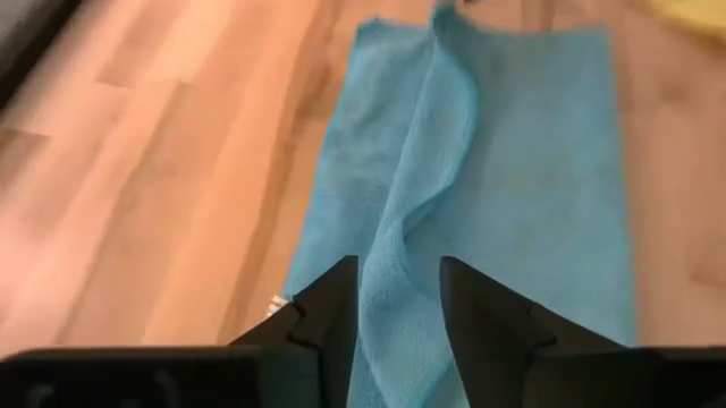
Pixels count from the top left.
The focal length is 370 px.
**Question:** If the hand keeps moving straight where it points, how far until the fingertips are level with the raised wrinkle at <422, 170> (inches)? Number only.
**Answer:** 5.7

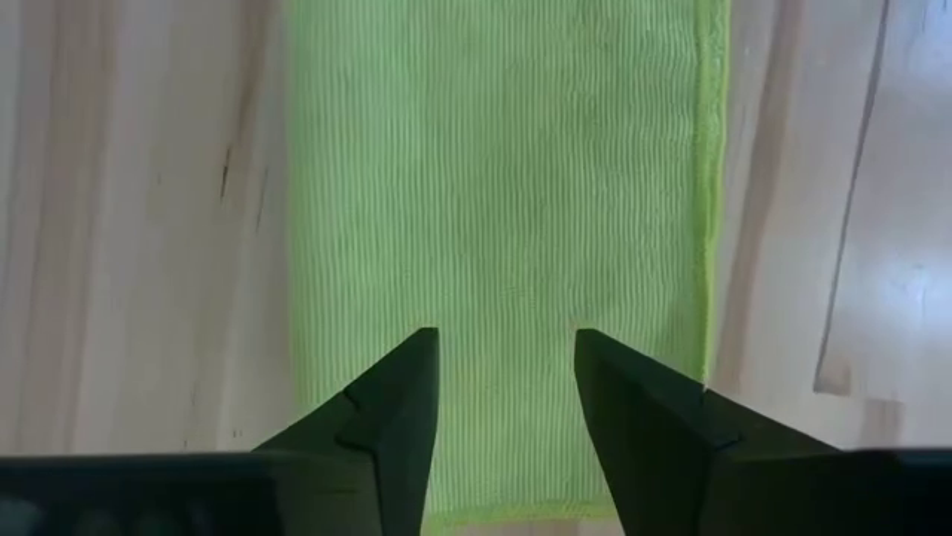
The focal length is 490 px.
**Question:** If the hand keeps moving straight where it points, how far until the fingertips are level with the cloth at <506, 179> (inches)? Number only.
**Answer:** 3.0

